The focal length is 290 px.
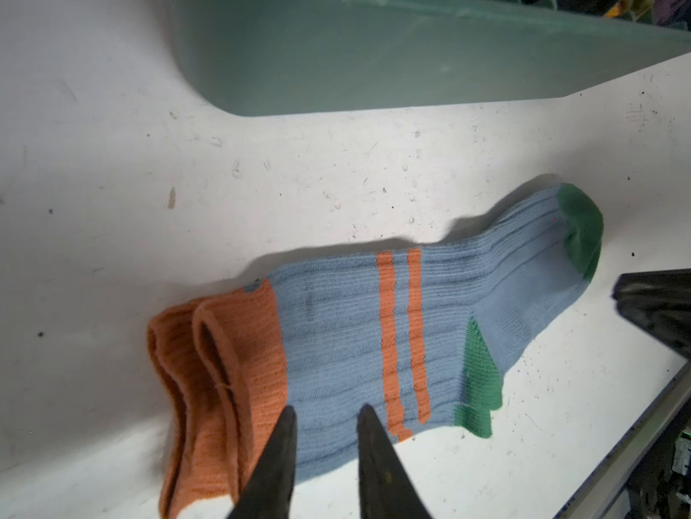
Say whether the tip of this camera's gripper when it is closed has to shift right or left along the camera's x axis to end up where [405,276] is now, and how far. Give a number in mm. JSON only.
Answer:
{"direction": "right", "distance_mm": 38}

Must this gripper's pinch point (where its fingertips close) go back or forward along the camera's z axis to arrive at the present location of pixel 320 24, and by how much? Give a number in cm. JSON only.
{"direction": "back", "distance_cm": 2.6}

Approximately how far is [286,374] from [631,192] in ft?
1.22

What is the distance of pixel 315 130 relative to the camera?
0.14 meters

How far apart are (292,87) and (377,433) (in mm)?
107

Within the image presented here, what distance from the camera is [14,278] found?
8.9 cm

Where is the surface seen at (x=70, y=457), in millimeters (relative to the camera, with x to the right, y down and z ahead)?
(-97, 65, 97)

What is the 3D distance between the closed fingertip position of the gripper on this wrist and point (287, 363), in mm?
37

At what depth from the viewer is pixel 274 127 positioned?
0.428 feet

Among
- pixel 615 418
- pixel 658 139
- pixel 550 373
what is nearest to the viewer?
pixel 550 373

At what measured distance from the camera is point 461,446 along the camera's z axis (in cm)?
19.9

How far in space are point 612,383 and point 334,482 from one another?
293 mm

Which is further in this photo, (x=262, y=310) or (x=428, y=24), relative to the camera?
(x=262, y=310)

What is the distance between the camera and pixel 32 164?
9.1 cm

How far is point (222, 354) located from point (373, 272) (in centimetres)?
7.7

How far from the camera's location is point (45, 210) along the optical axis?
9.3cm

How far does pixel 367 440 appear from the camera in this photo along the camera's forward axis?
0.08 metres

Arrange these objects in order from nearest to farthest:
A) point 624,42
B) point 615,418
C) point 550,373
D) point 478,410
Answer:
point 624,42 < point 478,410 < point 550,373 < point 615,418

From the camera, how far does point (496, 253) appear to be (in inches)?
7.30

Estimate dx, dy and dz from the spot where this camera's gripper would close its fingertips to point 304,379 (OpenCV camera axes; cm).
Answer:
(-1.1, 0.1, 3.7)

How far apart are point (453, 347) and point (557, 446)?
15.9 centimetres

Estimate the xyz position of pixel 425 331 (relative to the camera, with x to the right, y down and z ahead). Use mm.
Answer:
(44, 37, 167)

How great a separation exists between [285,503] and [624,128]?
15.84 inches

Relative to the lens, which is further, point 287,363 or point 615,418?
point 615,418

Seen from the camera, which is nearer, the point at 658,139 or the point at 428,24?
the point at 428,24

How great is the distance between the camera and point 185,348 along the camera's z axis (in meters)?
0.10

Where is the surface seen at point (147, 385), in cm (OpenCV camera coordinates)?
(-7.8, 4.6, 10.9)
